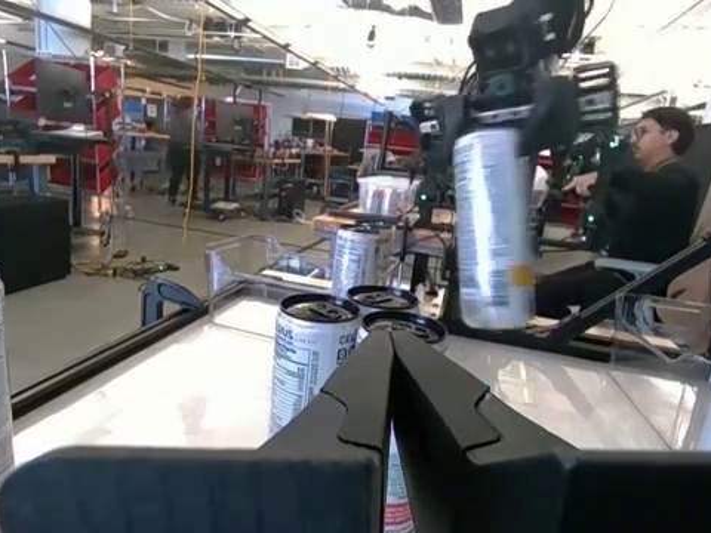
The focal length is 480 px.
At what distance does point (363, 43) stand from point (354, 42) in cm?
8.7

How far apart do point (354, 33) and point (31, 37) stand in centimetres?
289.6

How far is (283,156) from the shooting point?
4.896m

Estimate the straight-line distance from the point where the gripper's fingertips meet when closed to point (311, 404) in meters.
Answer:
0.043

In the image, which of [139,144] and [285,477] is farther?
[139,144]

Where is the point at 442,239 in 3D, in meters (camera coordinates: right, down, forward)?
(0.323, -0.102, 1.803)

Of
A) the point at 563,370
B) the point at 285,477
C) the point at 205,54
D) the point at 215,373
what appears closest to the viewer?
the point at 285,477

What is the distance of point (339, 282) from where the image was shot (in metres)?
0.623

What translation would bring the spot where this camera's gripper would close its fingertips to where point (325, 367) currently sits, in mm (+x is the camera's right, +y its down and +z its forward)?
(-29, 46, 201)

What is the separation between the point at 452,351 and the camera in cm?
69.4

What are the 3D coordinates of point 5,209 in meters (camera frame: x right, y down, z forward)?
(-2.394, -0.389, 3.226)

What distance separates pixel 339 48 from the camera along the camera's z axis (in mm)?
4600

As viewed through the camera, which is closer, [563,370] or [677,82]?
[563,370]

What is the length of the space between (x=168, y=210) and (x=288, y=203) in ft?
4.124

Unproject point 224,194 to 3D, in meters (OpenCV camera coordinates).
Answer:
(-1.404, -0.767, 5.125)

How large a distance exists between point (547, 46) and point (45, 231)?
3948 mm

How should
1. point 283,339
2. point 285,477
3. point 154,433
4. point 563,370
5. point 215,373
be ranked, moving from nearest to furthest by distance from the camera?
point 285,477
point 283,339
point 154,433
point 215,373
point 563,370

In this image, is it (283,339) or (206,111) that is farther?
(206,111)

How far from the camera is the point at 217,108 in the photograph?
4.916m

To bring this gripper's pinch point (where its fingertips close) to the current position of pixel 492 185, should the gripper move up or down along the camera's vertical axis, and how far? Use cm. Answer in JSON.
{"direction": "up", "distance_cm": 8.3}

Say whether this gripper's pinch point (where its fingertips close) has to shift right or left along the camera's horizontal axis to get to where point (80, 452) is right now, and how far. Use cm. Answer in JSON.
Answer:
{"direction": "left", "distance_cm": 2.9}

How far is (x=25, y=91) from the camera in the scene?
155.70 inches

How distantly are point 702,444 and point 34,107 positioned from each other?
4937 millimetres

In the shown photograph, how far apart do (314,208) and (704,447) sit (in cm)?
477.3

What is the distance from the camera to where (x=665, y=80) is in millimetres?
4053

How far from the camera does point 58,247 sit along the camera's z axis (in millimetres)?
3603

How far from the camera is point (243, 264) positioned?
84.1 centimetres
